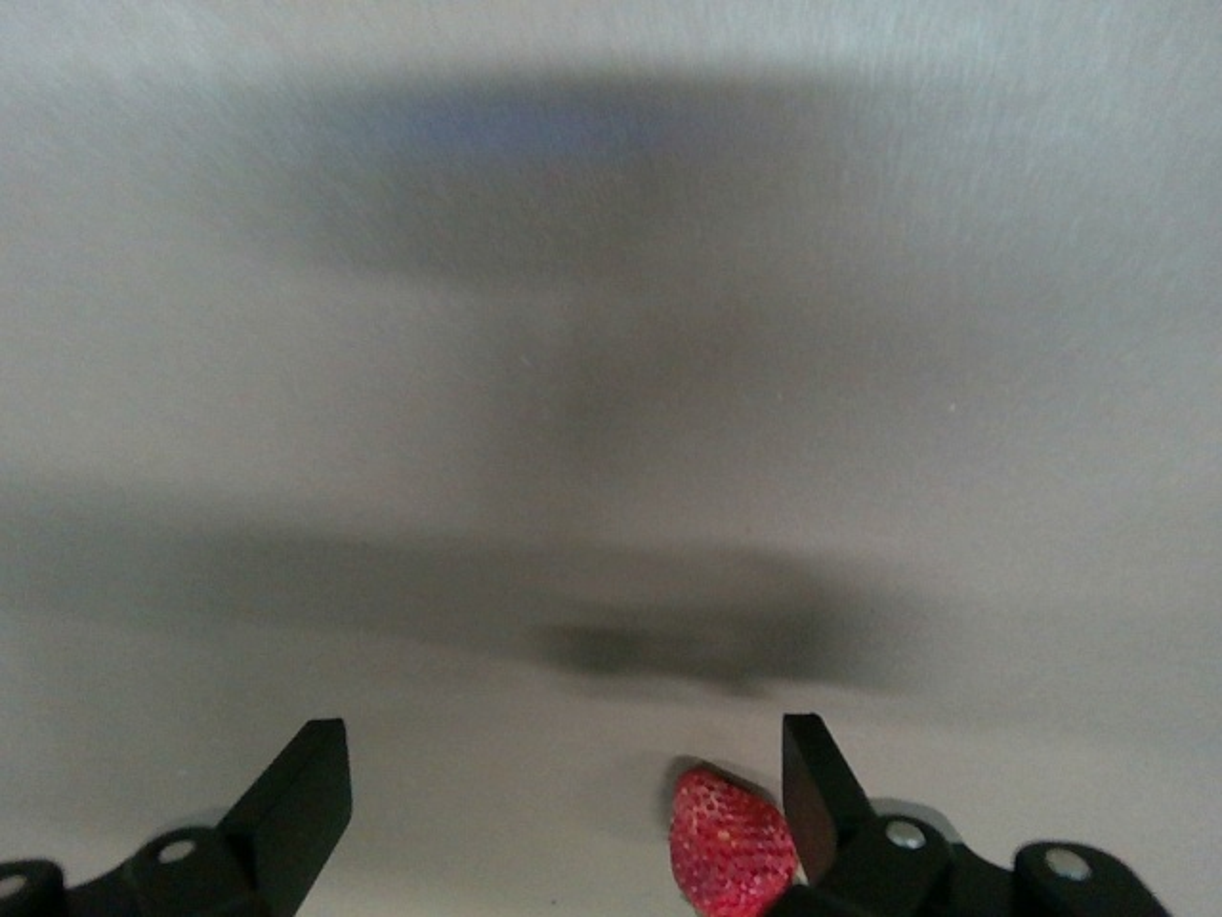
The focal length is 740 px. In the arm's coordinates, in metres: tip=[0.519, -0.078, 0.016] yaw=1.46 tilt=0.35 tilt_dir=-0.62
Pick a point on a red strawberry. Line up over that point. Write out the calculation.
Red strawberry: at (732, 845)
Spot straight below the gripper: (587, 662)
Gap right in the image ≈ 0.038 m
Gap up in the image ≈ -0.040 m
Image right, in the arm's axes = (cos(yaw), sin(yaw)) = (cos(1.46), sin(1.46)) = (0.111, 0.994)
Image up, in the arm's axes = (-sin(yaw), cos(yaw)) = (-0.994, 0.111)
Move = gap right * image right + gap up * image up = 0.038 * (0.111, 0.994) + (-0.040) * (-0.994, 0.111) = (0.044, 0.033) m
Goal = tip + move = (0.519, -0.078) + (0.044, 0.033) = (0.563, -0.045) m
Length of the move = sqrt(0.044^2 + 0.033^2) = 0.055 m
Lined up to begin with (within 0.02 m)? 0.055 >= 0.02, so no
